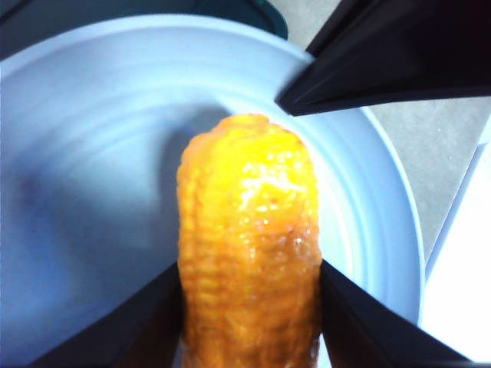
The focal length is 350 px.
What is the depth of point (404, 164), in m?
0.340
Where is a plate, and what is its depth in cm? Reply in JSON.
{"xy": [106, 100], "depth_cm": 11.5}
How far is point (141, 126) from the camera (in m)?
0.137
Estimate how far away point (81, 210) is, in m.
0.126
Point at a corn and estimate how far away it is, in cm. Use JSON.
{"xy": [249, 260], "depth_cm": 9.2}
